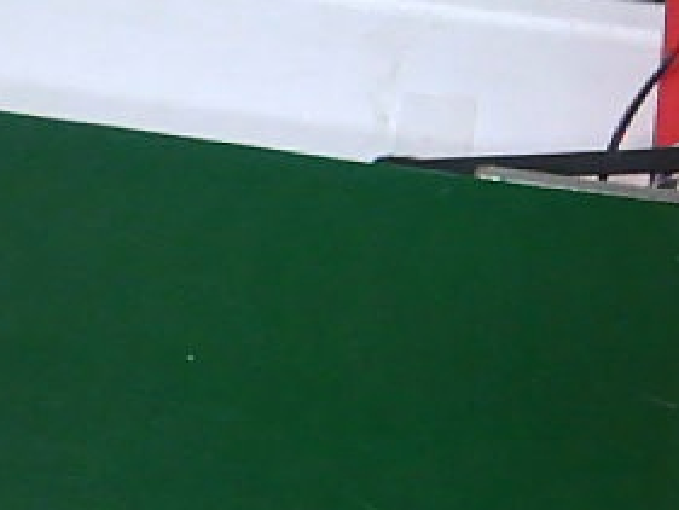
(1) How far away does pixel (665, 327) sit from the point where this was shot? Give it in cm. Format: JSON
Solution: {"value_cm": 33.5}
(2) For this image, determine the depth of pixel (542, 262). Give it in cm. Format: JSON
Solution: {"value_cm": 34.9}
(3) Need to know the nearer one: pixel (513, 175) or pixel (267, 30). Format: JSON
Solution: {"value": "pixel (513, 175)"}
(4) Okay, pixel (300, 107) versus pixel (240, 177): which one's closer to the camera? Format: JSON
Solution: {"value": "pixel (240, 177)"}
